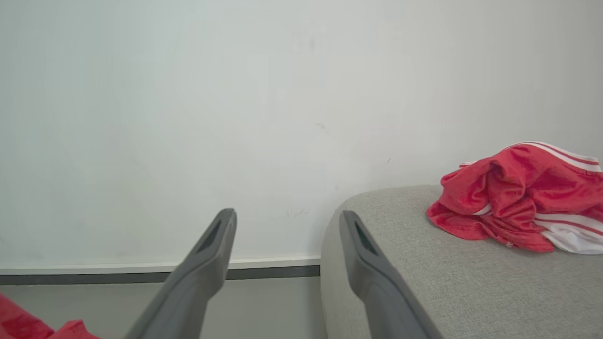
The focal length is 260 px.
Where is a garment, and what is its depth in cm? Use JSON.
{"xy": [527, 197], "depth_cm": 28.5}
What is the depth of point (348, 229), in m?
0.096
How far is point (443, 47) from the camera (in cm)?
50.9
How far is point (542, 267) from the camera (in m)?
0.266
